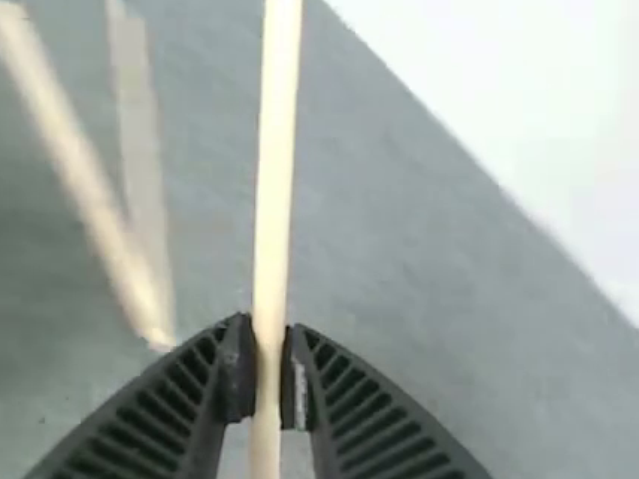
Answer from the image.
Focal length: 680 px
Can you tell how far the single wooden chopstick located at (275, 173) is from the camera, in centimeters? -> I'd say 13.0 centimeters.
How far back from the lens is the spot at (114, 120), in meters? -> Approximately 0.375 meters.
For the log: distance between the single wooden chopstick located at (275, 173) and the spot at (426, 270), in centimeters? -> I get 30.0 centimeters.
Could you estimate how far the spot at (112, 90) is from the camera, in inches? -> The camera is 15.0 inches from the spot at (112, 90).
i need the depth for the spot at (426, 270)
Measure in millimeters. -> I'd say 419 millimeters.
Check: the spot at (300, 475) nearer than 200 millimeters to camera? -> No.
